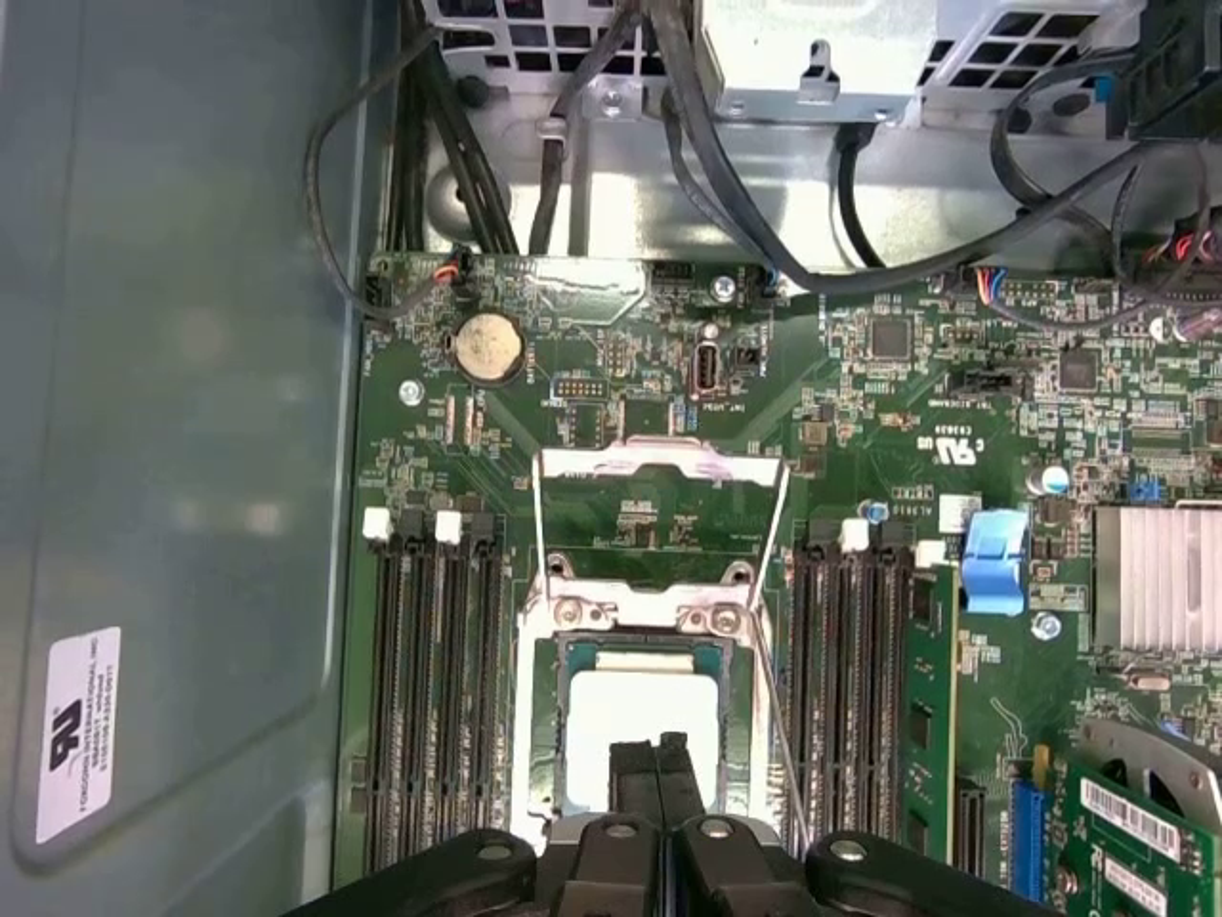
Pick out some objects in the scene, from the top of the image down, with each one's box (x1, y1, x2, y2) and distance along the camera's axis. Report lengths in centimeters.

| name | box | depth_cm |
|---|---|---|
| black cable | [649, 0, 1157, 294] | 18.3 |
| black cable | [403, 0, 517, 254] | 24.6 |
| black cable | [529, 6, 642, 256] | 23.6 |
| black cable | [304, 27, 441, 323] | 22.3 |
| black cable | [989, 52, 1132, 252] | 22.1 |
| black cable | [661, 90, 766, 262] | 17.7 |
| black cable | [834, 124, 886, 267] | 24.3 |
| green expansion card | [334, 258, 1222, 913] | 21.7 |
| metal CPU socket bracket | [512, 436, 789, 839] | 22.3 |
| silver heatsink | [1094, 508, 1222, 653] | 21.6 |
| black memory slot | [401, 510, 435, 856] | 22.4 |
| blue slot connector | [960, 510, 1029, 617] | 22.4 |
| black memory slot | [466, 514, 500, 829] | 22.4 |
| black memory slot | [433, 537, 470, 842] | 22.5 |
| black memory slot | [367, 539, 403, 871] | 22.2 |
| blue slot connector | [1010, 781, 1046, 902] | 21.6 |

